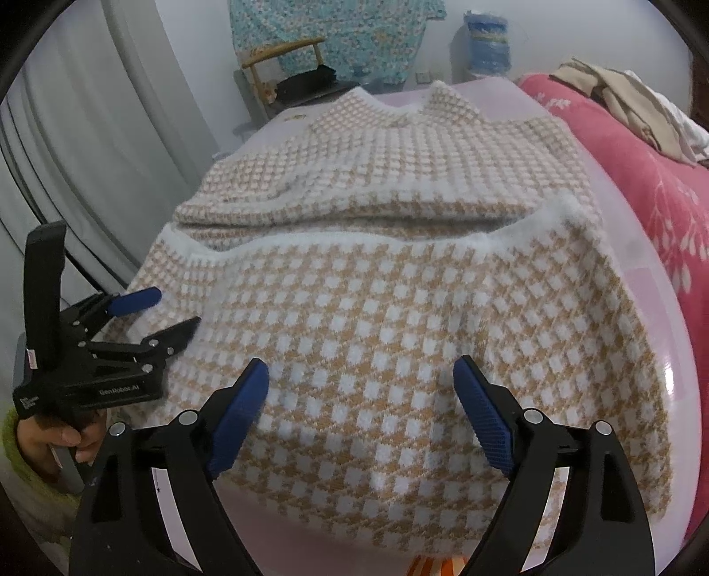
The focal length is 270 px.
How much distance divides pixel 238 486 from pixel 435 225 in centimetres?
17.9

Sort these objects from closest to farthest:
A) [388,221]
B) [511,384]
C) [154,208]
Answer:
[511,384], [388,221], [154,208]

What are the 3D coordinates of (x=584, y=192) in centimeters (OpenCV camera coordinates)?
(16.4, -7.2, 13.9)

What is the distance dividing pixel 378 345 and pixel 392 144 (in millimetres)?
185

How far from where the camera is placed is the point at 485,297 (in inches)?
4.83

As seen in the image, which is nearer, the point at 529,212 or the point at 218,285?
the point at 529,212

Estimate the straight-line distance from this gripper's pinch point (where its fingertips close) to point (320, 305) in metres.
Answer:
0.037

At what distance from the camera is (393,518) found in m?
0.082

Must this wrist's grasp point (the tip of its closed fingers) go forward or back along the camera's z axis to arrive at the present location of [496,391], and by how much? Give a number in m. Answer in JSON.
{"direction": "back", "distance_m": 0.048}

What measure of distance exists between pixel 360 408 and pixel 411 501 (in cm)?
4.8

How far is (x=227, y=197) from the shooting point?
9.84 inches

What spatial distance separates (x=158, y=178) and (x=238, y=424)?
154.0 centimetres

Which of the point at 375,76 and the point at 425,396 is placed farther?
the point at 375,76

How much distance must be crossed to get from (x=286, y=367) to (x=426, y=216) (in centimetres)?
11.3

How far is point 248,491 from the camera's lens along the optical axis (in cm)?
9.7

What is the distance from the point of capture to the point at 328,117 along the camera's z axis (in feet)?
1.094

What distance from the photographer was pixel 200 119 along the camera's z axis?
1.087 meters

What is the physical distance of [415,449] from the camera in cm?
10.1

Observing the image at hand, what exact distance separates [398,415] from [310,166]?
0.225 m

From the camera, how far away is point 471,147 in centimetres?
20.5

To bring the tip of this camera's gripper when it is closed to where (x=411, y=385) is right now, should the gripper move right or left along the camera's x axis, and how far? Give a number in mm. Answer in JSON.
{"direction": "right", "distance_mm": 22}

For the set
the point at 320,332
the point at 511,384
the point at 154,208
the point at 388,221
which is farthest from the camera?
the point at 154,208

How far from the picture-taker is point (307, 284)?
146 mm

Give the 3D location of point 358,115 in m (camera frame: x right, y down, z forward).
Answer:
(-0.003, -0.241, 0.323)

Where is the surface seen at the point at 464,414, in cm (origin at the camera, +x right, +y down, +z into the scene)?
(4.5, 5.4, 10.4)

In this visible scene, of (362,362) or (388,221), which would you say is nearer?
(362,362)

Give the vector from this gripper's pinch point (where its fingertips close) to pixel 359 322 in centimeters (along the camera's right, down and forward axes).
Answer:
(-0.2, -2.1, 0.3)
